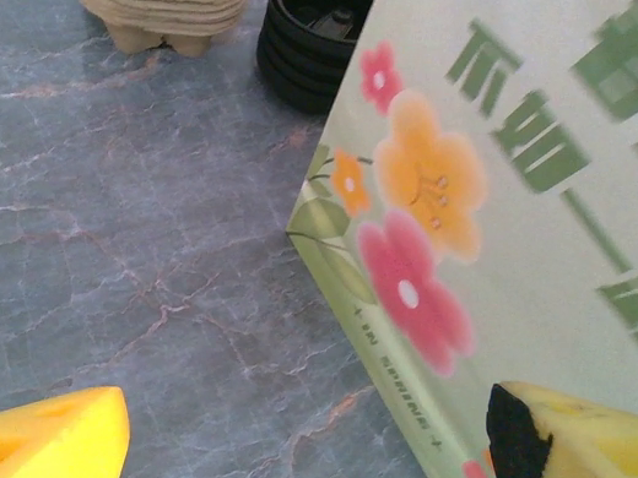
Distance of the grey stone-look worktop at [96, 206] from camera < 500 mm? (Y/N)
Y
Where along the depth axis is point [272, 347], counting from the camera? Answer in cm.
26.1 cm, roughly.
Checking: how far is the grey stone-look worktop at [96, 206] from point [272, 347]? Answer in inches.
The distance is about 5.0 in.
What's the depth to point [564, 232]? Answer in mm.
Maybe 130 mm.
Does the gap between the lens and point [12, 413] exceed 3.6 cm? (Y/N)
Y
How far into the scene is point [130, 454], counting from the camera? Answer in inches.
I'd estimate 8.5 in.
